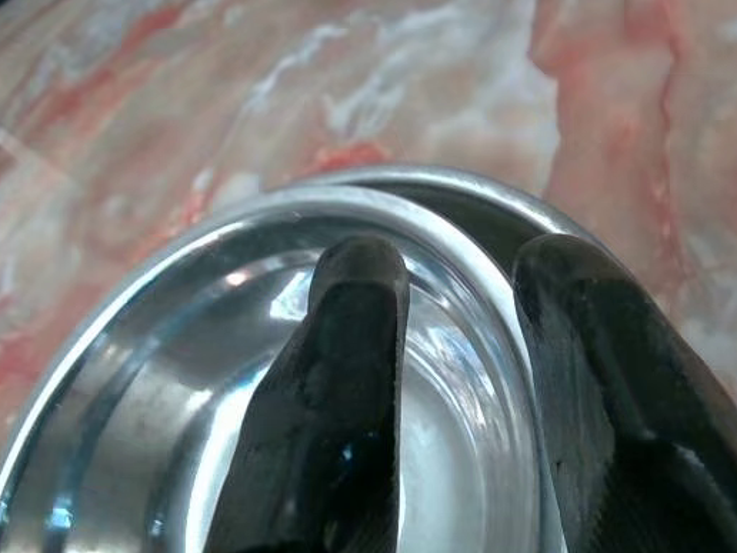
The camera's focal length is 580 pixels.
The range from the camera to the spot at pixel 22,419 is 16 cm.
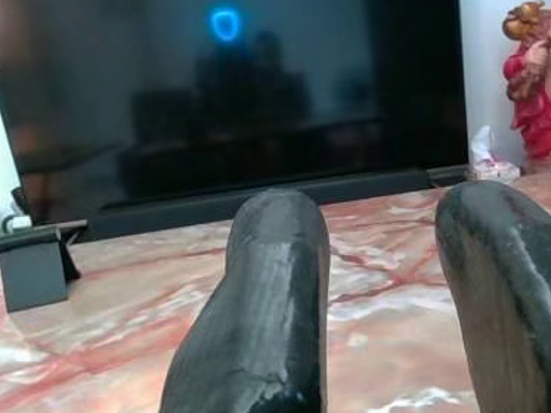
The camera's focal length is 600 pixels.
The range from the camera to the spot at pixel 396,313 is 50 cm.
